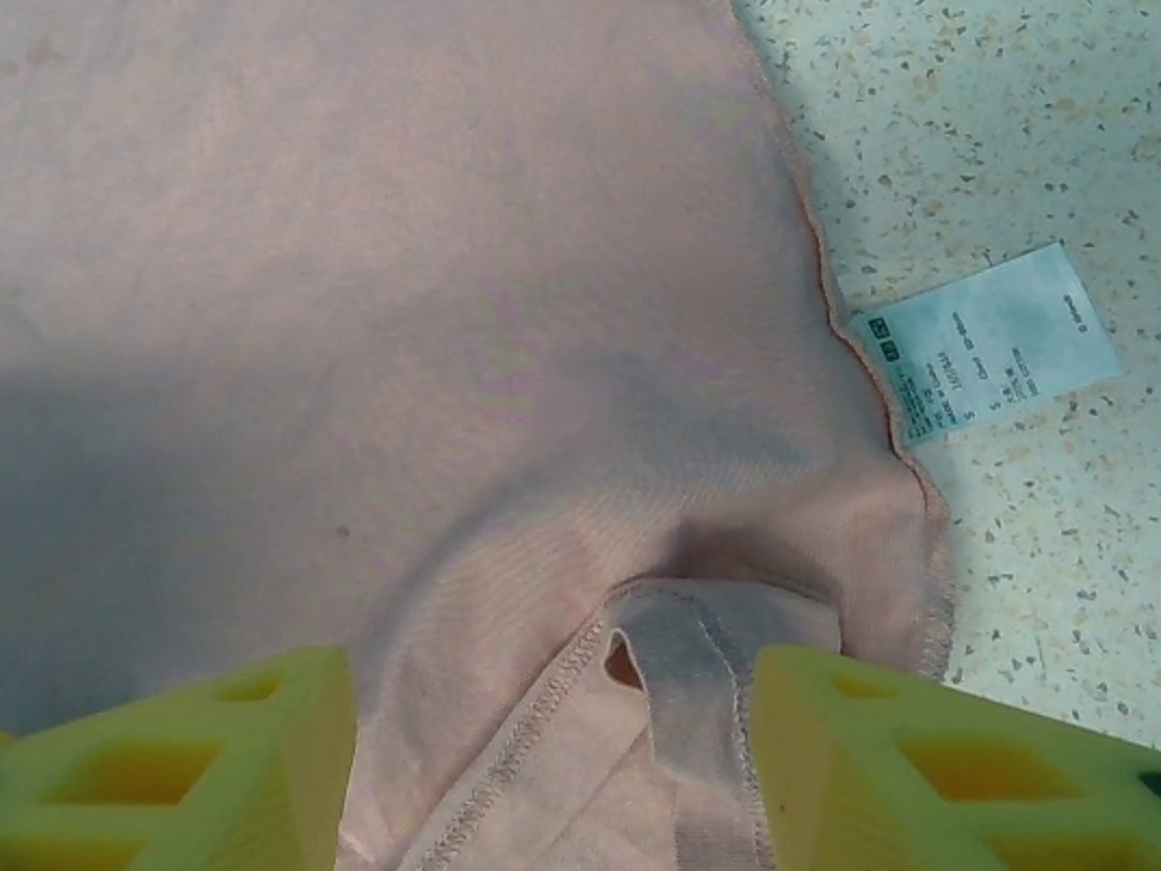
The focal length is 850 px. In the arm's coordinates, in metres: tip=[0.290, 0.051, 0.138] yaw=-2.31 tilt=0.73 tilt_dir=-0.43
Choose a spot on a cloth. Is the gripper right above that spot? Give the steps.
Cloth: at (334, 271)
Going straight down, the gripper lands at: (666, 627)
Offset right in the picture ≈ -0.101 m
Offset up in the picture ≈ 0.102 m
Picture right, in the arm's axes = (cos(yaw), sin(yaw)) = (cos(-2.31), sin(-2.31)) = (-0.674, -0.739)
Picture up, in the arm's axes = (-sin(yaw), cos(yaw)) = (0.739, -0.674)
Move = offset right · picture right + offset up · picture up = -0.101 · (-0.674, -0.739) + 0.102 · (0.739, -0.674) = (0.143, 0.006) m
New position = tip + move = (0.290, 0.051) + (0.143, 0.006) = (0.433, 0.057) m
Distance to move = √(0.143² + 0.006²) = 0.143 m
Lined up (within 0.02 m)? 0.143 ≥ 0.02, so no
